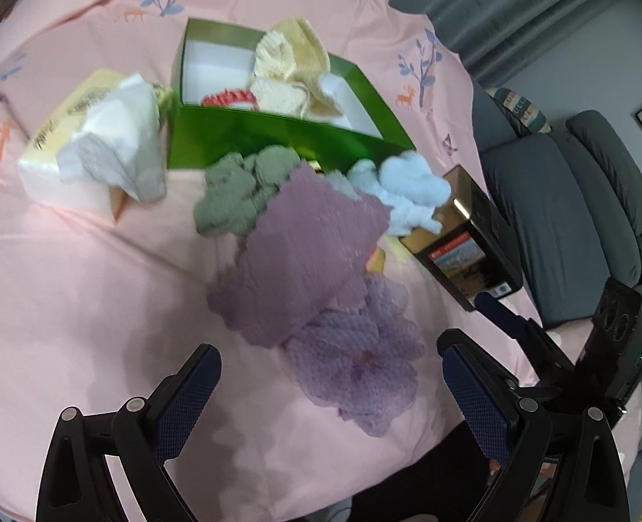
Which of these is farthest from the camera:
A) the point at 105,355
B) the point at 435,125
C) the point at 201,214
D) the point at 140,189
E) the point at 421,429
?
the point at 435,125

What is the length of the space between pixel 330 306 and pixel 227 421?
101mm

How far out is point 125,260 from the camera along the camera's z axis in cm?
15.1

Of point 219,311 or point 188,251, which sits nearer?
point 219,311

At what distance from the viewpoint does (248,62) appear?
29.3 centimetres

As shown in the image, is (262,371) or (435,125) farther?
(435,125)

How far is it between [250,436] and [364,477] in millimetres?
105

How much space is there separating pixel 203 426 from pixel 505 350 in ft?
1.455

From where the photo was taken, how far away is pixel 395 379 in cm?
19.2

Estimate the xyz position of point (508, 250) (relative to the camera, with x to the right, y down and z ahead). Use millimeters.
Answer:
(223, -13, 275)

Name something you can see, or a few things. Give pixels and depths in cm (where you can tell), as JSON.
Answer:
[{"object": "purple knitted cloth", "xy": [304, 252], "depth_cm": 17.7}, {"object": "olive-green cloth", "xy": [237, 194], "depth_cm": 18.1}, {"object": "light-blue fluffy cloth", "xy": [407, 190], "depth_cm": 23.1}, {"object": "green box", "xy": [264, 140], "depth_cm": 21.1}, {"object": "tabletop", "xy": [90, 301]}, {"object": "tissue pack", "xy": [81, 140]}]

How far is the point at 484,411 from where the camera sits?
6.6 cm

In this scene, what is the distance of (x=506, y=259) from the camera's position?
0.860ft

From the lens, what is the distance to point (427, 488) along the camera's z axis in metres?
0.192

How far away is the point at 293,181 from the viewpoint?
189mm

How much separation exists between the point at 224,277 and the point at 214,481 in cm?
13.9

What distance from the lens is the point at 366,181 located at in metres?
0.240

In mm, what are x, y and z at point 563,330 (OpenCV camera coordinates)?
(672, 190, 529)
